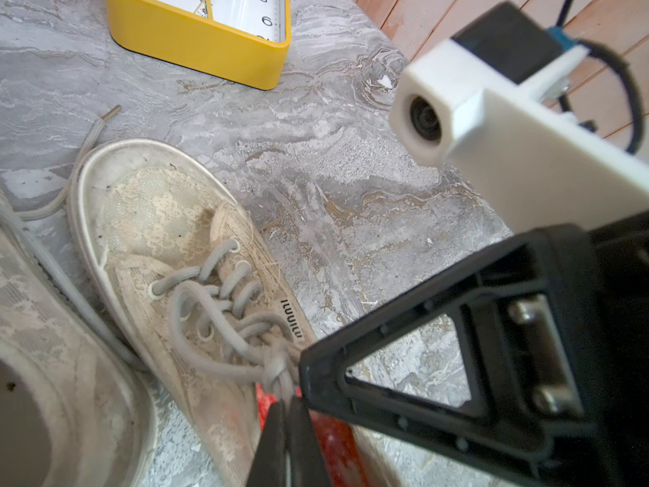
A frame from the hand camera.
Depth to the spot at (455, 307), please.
~8.9 cm

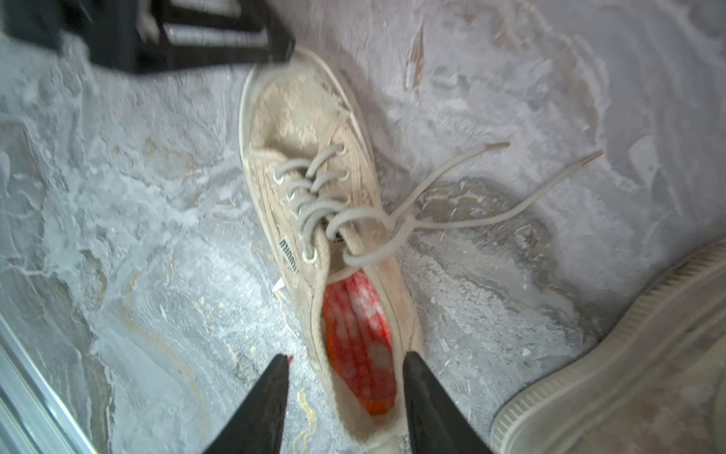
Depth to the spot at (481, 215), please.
~20.3 cm

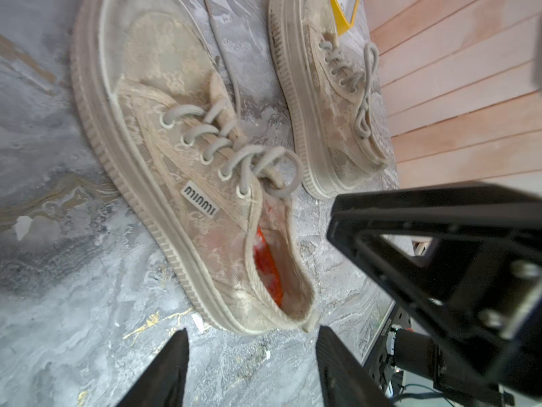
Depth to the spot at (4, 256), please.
~11.1 cm

